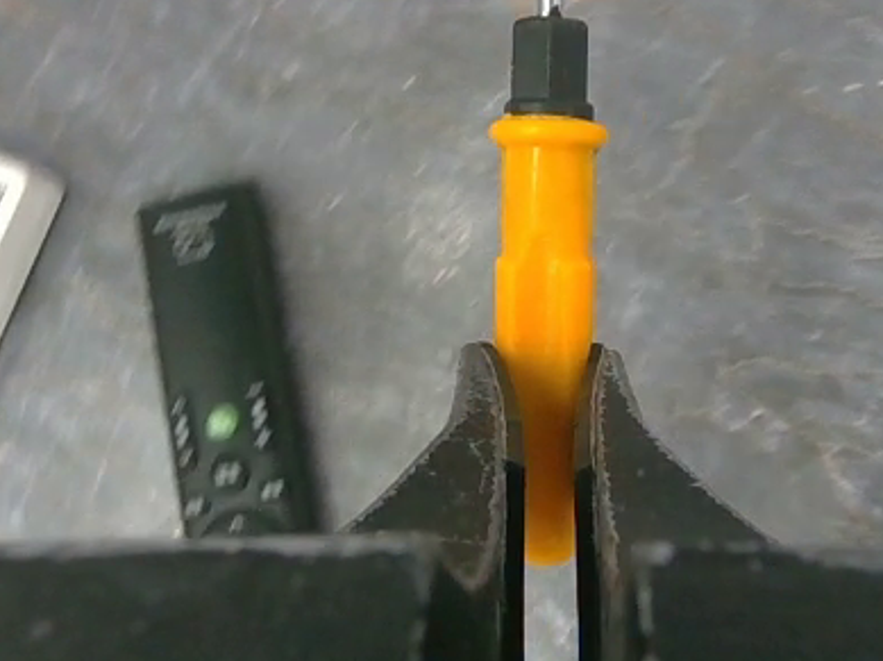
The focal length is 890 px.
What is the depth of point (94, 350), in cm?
28.0
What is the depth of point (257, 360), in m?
0.26
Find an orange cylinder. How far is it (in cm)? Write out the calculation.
Position in the image: (548, 210)
Edge pixels: (549, 116), (549, 562)
Apparent span = 562 - 116 = 446 px
Physical span ~ 7.0 cm
Depth = focal length * physical span / apparent span = 890 * 7.0 / 446 = 14.0 cm
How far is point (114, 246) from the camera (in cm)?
28.5
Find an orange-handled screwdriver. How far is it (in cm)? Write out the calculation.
Position in the image: (548, 132)
Edge pixels: (502, 153), (593, 153)
Apparent span = 593 - 502 = 91 px
Physical span ~ 1.4 cm
Depth = focal length * physical span / apparent span = 890 * 1.4 / 91 = 13.7 cm
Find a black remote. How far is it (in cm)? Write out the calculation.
Position in the image: (234, 416)
Edge pixels: (162, 373), (286, 355)
Apparent span = sqrt((286 - 162)**2 + (373 - 355)**2) = 125 px
Physical span ~ 3.7 cm
Depth = focal length * physical span / apparent span = 890 * 3.7 / 125 = 26.3 cm
